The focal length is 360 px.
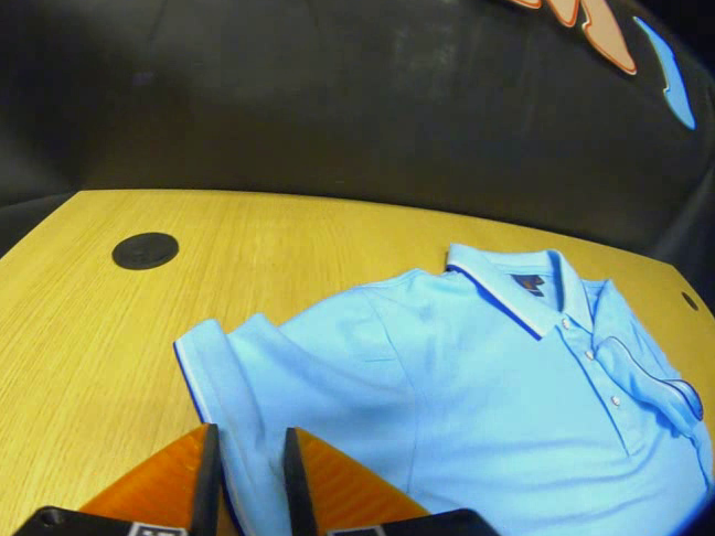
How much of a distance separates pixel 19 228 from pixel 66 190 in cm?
7.6

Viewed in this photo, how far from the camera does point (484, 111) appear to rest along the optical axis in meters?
0.317

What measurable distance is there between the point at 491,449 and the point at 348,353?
0.093 meters

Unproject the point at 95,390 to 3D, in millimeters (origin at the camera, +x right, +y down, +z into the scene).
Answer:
(-109, 60, 111)

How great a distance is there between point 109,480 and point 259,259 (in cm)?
17.1

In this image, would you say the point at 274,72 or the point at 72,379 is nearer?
the point at 72,379

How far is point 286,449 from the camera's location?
114 mm

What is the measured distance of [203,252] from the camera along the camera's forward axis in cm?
21.6

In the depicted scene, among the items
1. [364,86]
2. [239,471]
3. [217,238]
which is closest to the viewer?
[239,471]

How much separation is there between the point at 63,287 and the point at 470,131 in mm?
384

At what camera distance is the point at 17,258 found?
165 millimetres

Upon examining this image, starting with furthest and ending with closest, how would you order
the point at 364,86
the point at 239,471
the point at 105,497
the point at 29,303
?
1. the point at 364,86
2. the point at 29,303
3. the point at 239,471
4. the point at 105,497

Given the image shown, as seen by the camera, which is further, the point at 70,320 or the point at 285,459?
the point at 70,320

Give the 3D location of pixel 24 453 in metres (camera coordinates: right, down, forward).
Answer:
(-0.124, 0.083, 0.071)

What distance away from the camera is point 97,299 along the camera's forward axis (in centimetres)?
15.6

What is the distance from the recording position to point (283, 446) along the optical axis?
12.1 cm

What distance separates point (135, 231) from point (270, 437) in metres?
0.201

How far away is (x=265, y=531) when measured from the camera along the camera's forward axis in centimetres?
8.6

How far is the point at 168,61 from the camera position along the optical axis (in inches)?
8.85

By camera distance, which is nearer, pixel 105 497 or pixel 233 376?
pixel 105 497

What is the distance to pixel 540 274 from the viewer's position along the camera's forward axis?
31.5cm

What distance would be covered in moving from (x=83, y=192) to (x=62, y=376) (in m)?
0.263

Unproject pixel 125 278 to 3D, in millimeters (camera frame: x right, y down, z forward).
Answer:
(-137, 5, 177)
